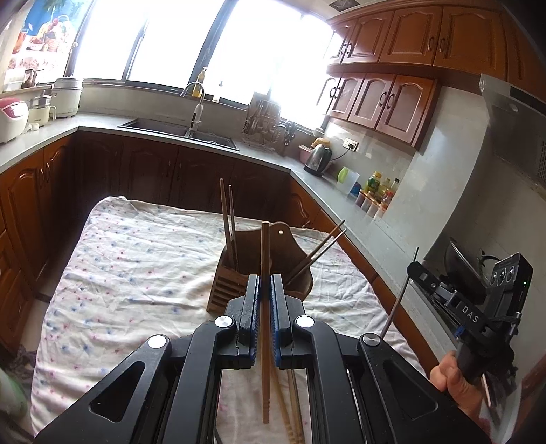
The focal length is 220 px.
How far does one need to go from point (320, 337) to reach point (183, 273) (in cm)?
39.8

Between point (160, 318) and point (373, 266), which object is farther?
point (373, 266)

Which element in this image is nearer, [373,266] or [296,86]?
[373,266]

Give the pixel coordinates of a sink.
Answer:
[178,130]

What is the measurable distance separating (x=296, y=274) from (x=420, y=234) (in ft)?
2.64

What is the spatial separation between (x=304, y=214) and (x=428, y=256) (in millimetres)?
689

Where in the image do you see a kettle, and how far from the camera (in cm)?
[316, 158], 148.5 cm

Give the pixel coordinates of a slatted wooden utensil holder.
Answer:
(225, 289)

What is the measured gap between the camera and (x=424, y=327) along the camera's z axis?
456mm

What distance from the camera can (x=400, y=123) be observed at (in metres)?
0.94

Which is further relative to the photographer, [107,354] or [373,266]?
[373,266]

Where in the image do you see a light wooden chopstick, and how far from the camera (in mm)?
[265, 248], 138 mm

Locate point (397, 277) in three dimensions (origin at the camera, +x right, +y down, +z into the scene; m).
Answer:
(0.438, 0.189, 0.648)

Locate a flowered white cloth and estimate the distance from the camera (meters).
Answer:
(132, 261), 0.368 meters

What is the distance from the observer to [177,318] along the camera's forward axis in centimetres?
31.6

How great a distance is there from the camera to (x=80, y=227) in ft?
3.57

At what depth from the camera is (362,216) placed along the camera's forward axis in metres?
1.10

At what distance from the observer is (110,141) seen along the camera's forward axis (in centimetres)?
93.5

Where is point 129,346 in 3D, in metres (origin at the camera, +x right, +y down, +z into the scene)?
(-0.211, 0.185, 0.229)

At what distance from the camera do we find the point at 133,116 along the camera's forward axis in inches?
52.19

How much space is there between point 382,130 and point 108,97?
6.695ft

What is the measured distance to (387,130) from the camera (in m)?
1.01
